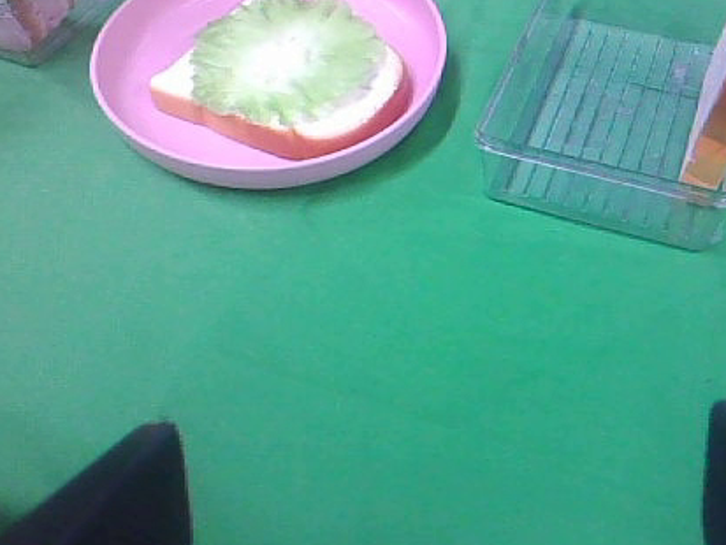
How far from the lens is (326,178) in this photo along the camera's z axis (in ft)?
1.560

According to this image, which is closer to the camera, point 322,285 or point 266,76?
point 322,285

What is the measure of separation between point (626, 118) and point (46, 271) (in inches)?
12.93

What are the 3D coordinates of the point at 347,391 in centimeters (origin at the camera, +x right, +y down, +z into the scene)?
(-0.7, 5.4, 40.4)

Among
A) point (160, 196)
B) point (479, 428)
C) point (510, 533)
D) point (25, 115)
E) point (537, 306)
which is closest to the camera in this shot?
point (510, 533)

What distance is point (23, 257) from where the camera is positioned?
465 millimetres

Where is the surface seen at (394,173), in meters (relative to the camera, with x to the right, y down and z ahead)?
(0.018, -0.055, 0.487)

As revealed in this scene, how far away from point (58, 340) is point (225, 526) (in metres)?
0.129

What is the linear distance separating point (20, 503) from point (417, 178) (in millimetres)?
247

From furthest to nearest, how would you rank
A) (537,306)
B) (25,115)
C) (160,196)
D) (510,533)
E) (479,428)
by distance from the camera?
(25,115) → (160,196) → (537,306) → (479,428) → (510,533)

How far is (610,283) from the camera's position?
16.94 inches

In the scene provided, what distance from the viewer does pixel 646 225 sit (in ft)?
1.450

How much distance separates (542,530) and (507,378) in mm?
71

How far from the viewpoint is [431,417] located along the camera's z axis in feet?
1.288

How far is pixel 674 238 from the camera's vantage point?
0.440 m

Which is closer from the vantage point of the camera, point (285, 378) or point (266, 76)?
point (285, 378)

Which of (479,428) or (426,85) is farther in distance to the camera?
(426,85)

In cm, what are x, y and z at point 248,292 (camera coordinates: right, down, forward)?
(-5.6, 1.0, 44.3)

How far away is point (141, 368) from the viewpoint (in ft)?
1.379

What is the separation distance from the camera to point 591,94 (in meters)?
0.520

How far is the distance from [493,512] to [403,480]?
1.57 inches

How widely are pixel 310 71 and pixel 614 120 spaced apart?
17.8 cm

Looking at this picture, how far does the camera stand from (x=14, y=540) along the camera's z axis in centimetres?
9.0
